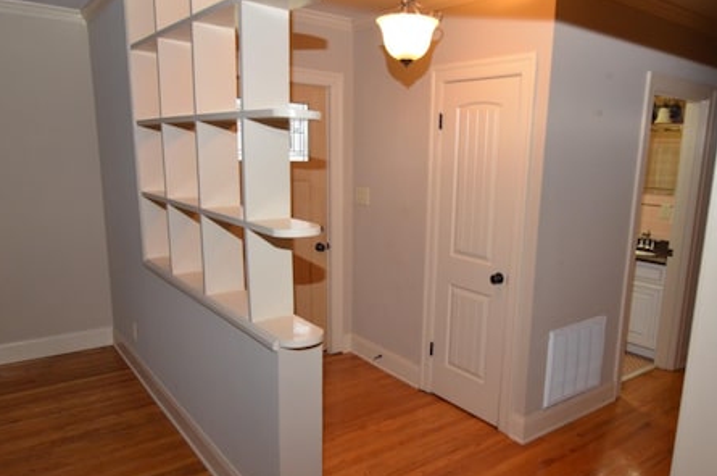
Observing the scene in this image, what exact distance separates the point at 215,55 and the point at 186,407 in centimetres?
185

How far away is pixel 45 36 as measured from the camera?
12.9 ft

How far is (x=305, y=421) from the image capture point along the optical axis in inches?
82.7

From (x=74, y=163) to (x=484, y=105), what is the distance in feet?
9.98

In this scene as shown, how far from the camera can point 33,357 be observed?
417 cm

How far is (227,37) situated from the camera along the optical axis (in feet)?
7.96

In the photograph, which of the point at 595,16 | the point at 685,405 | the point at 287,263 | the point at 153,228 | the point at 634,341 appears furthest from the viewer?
the point at 634,341

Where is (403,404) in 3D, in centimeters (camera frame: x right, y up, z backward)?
(30, -108, -339)

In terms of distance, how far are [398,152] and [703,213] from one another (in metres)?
2.24

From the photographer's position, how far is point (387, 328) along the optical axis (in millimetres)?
3886

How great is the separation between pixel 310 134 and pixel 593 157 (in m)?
2.01

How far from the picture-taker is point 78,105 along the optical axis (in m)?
4.11

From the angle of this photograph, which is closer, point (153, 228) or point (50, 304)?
point (153, 228)

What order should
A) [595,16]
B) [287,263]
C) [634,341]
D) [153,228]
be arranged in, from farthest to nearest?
[634,341]
[153,228]
[595,16]
[287,263]

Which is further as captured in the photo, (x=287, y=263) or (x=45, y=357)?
(x=45, y=357)

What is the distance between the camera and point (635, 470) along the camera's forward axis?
2.63 metres

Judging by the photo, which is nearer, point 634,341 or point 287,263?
point 287,263

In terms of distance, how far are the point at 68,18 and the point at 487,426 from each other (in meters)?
3.96

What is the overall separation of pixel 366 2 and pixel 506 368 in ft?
7.90

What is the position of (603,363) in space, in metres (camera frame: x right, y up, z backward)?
(1.58, -0.81, -3.24)

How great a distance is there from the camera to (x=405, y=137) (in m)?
3.56

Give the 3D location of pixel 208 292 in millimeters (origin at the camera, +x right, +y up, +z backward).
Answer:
(-685, -258, -2521)

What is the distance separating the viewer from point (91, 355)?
4210mm
